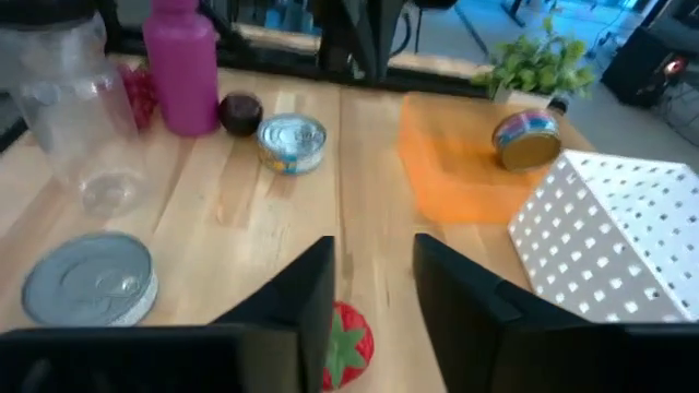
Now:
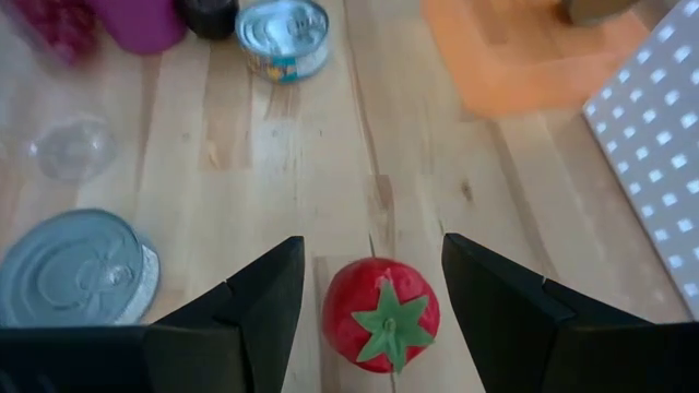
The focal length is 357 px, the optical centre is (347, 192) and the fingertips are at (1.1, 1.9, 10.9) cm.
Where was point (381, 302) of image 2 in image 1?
[332, 327]
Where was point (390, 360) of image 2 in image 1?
[331, 377]
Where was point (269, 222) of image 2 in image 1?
[252, 272]
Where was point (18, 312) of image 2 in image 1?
[45, 298]
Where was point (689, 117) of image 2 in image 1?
[566, 236]
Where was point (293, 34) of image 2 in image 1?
[298, 141]
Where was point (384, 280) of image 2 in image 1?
[336, 312]
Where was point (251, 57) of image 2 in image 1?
[264, 151]
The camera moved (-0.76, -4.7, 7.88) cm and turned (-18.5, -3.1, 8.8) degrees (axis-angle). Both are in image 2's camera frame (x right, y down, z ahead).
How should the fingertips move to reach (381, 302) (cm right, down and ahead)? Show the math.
In image 1: (332, 327)
Lens distortion: small
Corrected for the turn = (332, 327) rotated by (18.5, 3.1, -8.8) degrees = (363, 205)
Disparity in y = 205 − 302 = -97 px
Pixels from centre = 205 − 192 = 13 px
Depth = (focal length × move down − pixels from centre × move ahead) / disparity = (357 × (-4.7) − 13 × 7.88) / (-97) = (-1677.9 − 102.44) / (-97) = -1780.34 / (-97) = 18.4 cm
Right of the camera = (x − centre x) × depth / focal length = (381 − 347) × 18.4 / 357 = 1.8 cm
Down from the camera = (y − centre y) × depth / focal length = (302 − 192) × 18.4 / 357 = 5.7 cm
Offset = (right, down, depth) − fingertips = (1.8, 5.7, 18.4) − (1.1, 1.9, 10.9) = (0.7, 3.8, 7.5) cm
Would closing now pinch that exact spot? no
